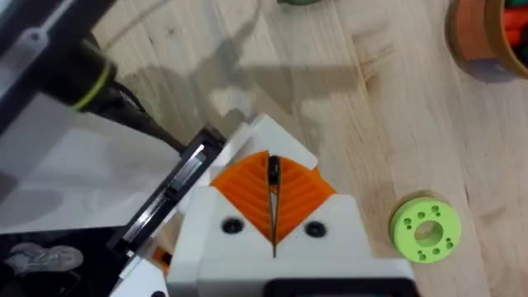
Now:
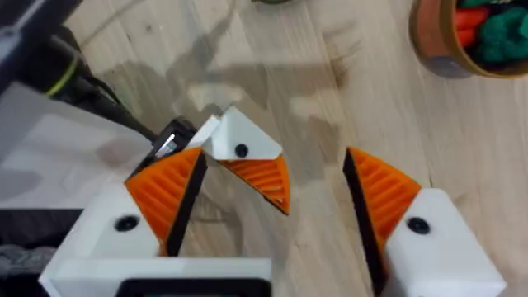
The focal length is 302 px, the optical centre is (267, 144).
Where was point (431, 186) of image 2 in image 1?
[467, 198]
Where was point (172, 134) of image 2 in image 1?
[201, 145]
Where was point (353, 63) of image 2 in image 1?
[384, 66]
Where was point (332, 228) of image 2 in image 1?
hidden
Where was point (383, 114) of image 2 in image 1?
[415, 120]
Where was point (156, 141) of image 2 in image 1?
[184, 152]
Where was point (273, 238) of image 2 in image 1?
hidden
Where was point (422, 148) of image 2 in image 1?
[458, 156]
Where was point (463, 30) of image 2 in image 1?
[510, 30]
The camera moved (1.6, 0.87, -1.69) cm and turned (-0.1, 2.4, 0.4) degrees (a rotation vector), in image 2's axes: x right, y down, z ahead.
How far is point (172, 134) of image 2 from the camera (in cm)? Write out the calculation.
Match in image 1: (201, 145)
Lens distortion: small
Corrected for the turn = (201, 145) rotated by (0.1, -2.4, -0.4) degrees = (188, 145)
Disparity in x = 188 - 172 = 16 px
Pixels from centre = 188 - 267 = -79 px
Depth = (focal length · move right - pixels from centre · move ahead) / disparity = (302 · 1.6 - (-79) · (-1.69)) / 16 = (483.2 - 133.51) / 16 = 349.69 / 16 = 21.9 cm
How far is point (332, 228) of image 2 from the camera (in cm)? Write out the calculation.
Match in image 1: hidden, so can't triangulate
Depth by eye ≈ 43.4 cm
